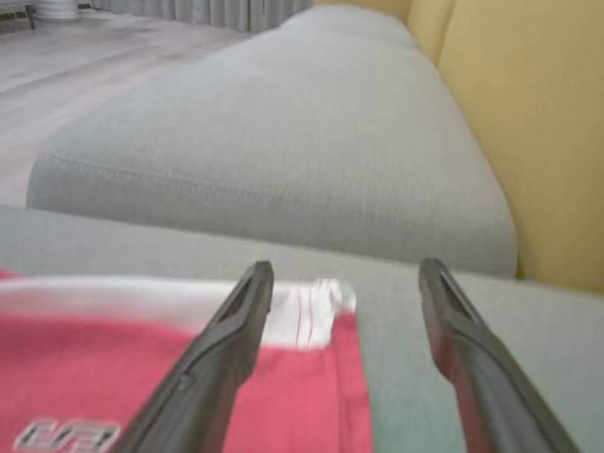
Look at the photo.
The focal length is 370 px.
Operator: Say the depth of the spot at pixel (176, 256). (Unit: centimetres)
Robot: The estimated depth of the spot at pixel (176, 256) from the camera is 25.7 cm.
Operator: Say the depth of the spot at pixel (37, 139). (Unit: centimetres)
Robot: The estimated depth of the spot at pixel (37, 139) from the camera is 121.9 cm.
Operator: Say the depth of the spot at pixel (403, 301). (Unit: centimetres)
Robot: The estimated depth of the spot at pixel (403, 301) from the camera is 21.5 cm.
Operator: Say the depth of the spot at pixel (80, 196). (Unit: centimetres)
Robot: The estimated depth of the spot at pixel (80, 196) from the camera is 40.0 cm.
Operator: Say the depth of the spot at pixel (13, 172). (Unit: centimetres)
Robot: The estimated depth of the spot at pixel (13, 172) from the camera is 105.0 cm.
Operator: Say the depth of the spot at pixel (318, 253). (Unit: centimetres)
Robot: The estimated depth of the spot at pixel (318, 253) from the camera is 27.3 cm.
Operator: How much distance lies between the spot at pixel (37, 139) and the spot at pixel (13, 172), point to point in centimetres?
Robot: The straight-line distance between the spot at pixel (37, 139) and the spot at pixel (13, 172) is 21.8 cm.
